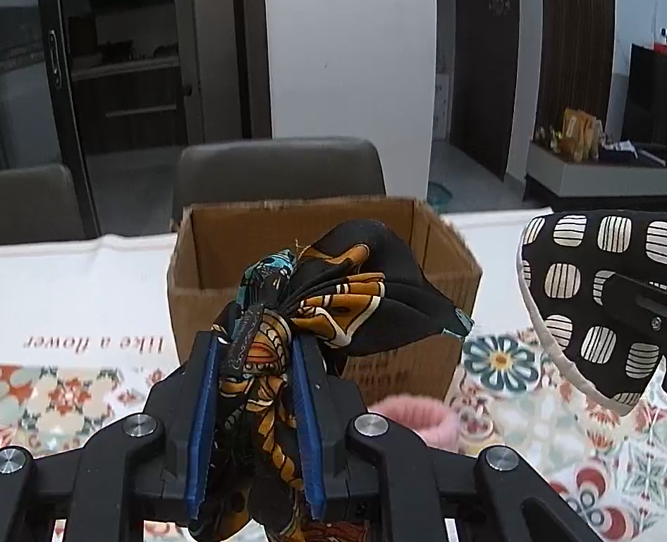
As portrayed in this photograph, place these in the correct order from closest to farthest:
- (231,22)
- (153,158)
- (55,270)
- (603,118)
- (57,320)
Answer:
1. (57,320)
2. (55,270)
3. (231,22)
4. (603,118)
5. (153,158)

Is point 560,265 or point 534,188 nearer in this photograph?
point 560,265

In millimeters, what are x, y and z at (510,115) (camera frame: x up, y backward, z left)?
(1009, -2660, -1249)

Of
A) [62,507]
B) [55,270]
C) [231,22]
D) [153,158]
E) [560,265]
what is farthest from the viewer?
[153,158]

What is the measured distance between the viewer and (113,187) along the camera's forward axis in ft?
8.39

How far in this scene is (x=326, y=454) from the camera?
72mm

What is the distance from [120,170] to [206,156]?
2.58 metres

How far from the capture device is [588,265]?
17.3 centimetres

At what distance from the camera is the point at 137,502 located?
2.37 inches

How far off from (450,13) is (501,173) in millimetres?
1456

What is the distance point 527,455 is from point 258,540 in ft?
0.78

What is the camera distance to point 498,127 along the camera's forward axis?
2.85m

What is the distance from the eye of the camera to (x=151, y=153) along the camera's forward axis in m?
3.10

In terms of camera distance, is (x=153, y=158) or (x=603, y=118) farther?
(x=153, y=158)

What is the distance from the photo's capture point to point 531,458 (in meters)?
0.34

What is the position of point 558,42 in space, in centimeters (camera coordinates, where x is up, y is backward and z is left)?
(129.3, -209.1, -141.8)

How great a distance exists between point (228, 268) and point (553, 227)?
12.41 inches

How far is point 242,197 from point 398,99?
0.91m

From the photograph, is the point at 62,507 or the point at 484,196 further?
the point at 484,196

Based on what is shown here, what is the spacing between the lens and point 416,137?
1.49 meters

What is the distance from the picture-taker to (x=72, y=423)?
333 mm

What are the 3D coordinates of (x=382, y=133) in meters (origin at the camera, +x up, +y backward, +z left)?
(0.472, -1.456, -0.181)

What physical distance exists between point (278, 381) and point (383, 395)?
0.27 meters
